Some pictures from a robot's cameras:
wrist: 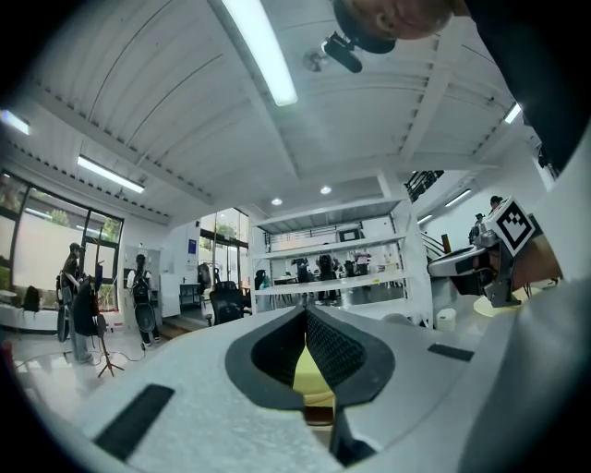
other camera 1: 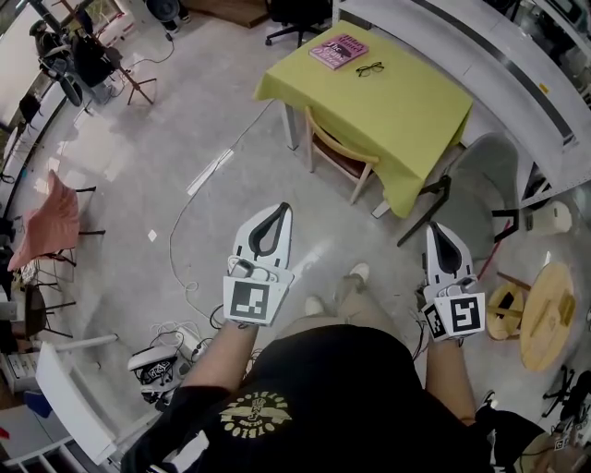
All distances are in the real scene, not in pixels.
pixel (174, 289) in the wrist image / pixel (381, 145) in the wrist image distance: 17.1 feet
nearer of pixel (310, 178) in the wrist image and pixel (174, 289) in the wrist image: pixel (310, 178) in the wrist image
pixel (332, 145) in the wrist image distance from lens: 5.8 feet
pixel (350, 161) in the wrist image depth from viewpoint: 6.9 feet
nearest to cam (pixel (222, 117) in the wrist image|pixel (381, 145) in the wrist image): pixel (222, 117) in the wrist image
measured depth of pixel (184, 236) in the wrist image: 11.6 feet
